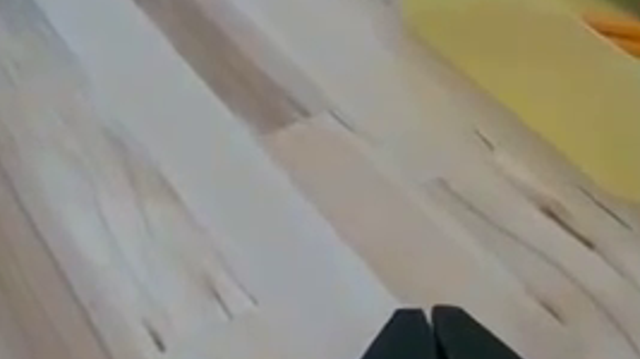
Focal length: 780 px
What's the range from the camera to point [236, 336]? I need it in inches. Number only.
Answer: 10.9
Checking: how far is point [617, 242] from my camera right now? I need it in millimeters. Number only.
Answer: 310
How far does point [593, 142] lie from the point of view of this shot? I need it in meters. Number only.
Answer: 0.325
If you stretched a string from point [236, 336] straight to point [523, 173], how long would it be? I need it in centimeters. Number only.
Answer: 14.5
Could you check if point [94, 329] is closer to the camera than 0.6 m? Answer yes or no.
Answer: Yes
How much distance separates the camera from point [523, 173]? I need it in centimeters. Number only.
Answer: 33.7
